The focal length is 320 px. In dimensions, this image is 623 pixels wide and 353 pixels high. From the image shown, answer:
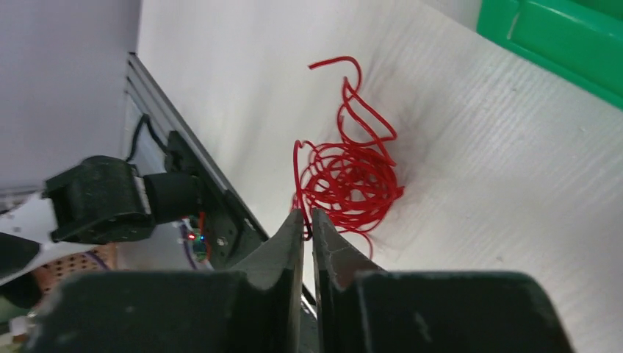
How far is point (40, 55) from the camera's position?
481mm

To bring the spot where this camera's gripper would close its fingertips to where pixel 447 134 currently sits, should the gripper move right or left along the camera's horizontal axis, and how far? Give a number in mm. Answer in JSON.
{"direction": "right", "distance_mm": 83}

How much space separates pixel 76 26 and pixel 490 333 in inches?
25.19

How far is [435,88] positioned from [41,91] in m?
0.610

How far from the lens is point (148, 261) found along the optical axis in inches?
24.59

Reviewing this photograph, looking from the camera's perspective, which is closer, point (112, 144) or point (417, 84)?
point (417, 84)

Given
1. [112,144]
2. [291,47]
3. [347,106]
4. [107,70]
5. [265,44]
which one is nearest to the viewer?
[347,106]

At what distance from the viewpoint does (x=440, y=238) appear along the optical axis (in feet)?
0.653

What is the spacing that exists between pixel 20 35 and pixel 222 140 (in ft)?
1.191

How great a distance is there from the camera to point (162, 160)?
497 millimetres

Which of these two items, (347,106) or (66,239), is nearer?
(347,106)

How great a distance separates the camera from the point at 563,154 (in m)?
0.150

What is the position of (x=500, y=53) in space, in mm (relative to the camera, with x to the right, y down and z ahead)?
(98, -64, 163)

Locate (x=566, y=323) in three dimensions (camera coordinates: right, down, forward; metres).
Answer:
(0.129, 0.073, 0.159)

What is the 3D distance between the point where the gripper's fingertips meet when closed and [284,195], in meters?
0.154

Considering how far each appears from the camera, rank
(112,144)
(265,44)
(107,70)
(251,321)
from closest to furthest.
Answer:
(251,321) → (265,44) → (107,70) → (112,144)

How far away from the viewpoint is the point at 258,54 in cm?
30.2

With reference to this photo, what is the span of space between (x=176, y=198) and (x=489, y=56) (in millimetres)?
335

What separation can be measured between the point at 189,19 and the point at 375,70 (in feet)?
0.929

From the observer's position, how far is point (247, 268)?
0.077 m

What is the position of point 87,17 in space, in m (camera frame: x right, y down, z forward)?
(-0.343, -0.247, 0.485)

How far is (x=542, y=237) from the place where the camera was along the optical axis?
161 mm

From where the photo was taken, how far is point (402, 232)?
0.218 m

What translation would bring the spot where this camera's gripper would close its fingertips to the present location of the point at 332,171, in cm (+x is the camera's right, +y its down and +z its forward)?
(1.9, -2.1, 9.2)

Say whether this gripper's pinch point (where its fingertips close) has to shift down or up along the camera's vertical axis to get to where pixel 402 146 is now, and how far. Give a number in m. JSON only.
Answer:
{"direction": "up", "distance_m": 0.037}

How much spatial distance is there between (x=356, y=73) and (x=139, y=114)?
1.492 feet

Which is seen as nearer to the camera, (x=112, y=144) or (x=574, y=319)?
(x=574, y=319)
